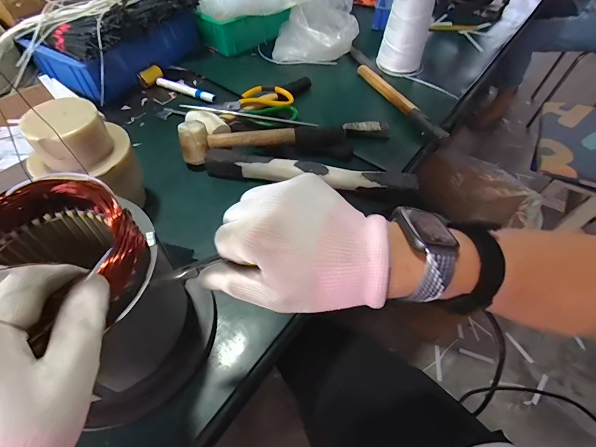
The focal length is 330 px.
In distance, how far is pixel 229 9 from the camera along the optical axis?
69.1 cm

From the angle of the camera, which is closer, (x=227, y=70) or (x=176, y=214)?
(x=176, y=214)

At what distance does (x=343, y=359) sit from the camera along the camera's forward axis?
1.506ft

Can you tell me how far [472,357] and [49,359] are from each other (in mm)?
1173

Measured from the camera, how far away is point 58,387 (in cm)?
17.1

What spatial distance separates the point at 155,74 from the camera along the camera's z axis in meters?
0.684

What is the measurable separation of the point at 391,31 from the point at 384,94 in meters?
0.149

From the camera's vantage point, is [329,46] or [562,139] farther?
[562,139]

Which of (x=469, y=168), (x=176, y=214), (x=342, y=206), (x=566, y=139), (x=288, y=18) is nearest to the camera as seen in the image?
(x=342, y=206)

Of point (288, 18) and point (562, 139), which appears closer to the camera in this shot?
point (288, 18)

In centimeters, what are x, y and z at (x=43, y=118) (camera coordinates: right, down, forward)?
(-27.6, -11.3, 35.7)

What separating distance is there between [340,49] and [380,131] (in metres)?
0.276

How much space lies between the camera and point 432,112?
28.56 inches

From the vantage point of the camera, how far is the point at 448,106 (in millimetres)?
675

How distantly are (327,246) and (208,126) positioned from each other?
0.407 metres

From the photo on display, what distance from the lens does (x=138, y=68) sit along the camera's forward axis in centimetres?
68.6

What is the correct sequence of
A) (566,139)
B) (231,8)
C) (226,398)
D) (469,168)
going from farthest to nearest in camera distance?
(566,139) → (469,168) → (231,8) → (226,398)

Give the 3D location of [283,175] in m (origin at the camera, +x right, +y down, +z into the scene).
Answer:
(-0.022, -0.072, 0.495)

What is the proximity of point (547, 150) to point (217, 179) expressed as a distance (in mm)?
1095

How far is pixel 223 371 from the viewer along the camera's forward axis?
0.352 meters

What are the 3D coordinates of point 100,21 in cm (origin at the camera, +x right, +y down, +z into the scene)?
(-35.1, -35.9, 58.6)

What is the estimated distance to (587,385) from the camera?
996mm

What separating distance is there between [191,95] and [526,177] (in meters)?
1.704
